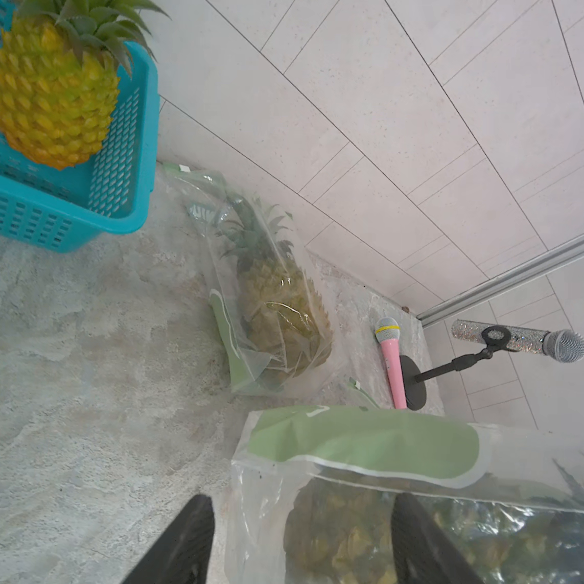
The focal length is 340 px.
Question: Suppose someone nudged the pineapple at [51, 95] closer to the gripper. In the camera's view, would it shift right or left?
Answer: right

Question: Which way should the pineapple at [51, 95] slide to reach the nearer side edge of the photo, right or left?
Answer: left

